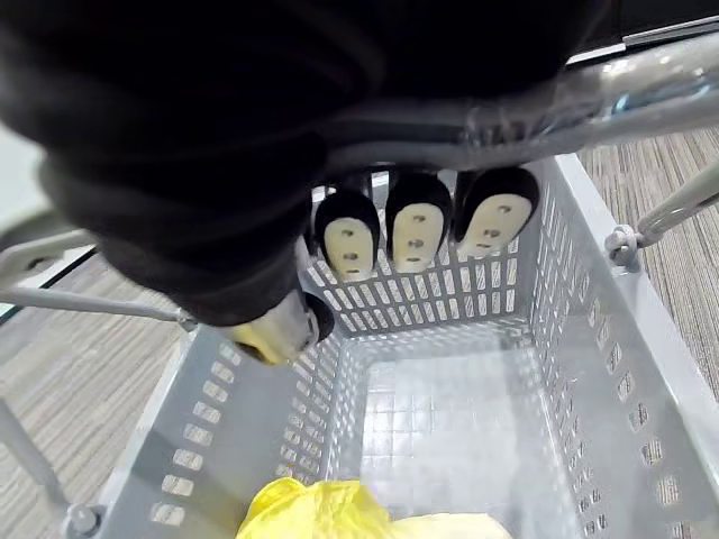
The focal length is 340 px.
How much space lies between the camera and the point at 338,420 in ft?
1.23

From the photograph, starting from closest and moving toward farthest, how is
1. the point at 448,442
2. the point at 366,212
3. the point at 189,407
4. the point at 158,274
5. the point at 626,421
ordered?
the point at 158,274
the point at 366,212
the point at 626,421
the point at 189,407
the point at 448,442

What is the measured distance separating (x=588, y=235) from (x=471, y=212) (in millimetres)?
117

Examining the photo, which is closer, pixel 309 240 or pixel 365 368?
pixel 309 240

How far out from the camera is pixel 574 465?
0.26 m

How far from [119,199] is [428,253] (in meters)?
0.07

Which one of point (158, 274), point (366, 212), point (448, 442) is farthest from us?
point (448, 442)

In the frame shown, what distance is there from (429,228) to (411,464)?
0.31 meters

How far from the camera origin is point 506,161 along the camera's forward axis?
7.2 centimetres

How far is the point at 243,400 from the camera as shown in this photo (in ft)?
0.86

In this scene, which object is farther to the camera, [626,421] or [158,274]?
[626,421]

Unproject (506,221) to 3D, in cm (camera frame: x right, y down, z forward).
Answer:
(4.1, -1.6, 8.9)

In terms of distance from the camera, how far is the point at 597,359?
6.67 inches

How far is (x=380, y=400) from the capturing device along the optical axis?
37.9cm

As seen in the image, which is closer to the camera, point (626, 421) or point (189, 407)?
point (626, 421)

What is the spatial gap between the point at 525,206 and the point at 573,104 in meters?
0.03

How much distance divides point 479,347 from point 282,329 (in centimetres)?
33.6

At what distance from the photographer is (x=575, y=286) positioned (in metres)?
0.19

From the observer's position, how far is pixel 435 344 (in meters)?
0.40

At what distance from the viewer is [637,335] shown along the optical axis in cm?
12.7

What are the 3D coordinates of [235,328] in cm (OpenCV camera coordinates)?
(-2.8, 1.1, 8.2)

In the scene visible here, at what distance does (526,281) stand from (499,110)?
30.5cm

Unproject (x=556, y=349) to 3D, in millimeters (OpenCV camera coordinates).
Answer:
(168, 55, 277)
